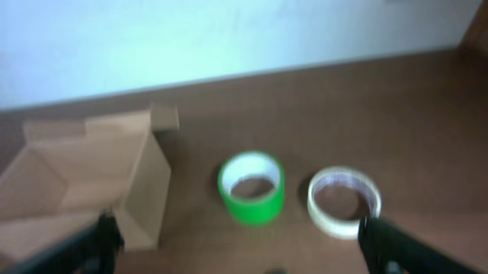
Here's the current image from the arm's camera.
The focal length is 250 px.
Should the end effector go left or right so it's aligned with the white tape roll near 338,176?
From what I can see, right.
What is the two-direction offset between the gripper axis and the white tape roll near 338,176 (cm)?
The alignment correction needed for the white tape roll near 338,176 in the gripper's own frame is 14.0 cm to the right and 13.4 cm down.
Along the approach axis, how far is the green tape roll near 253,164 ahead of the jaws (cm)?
25.6 cm forward.
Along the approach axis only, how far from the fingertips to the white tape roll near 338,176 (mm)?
236 mm.
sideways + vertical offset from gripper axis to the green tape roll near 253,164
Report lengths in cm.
It's 1.6 cm to the right and 12.7 cm down.
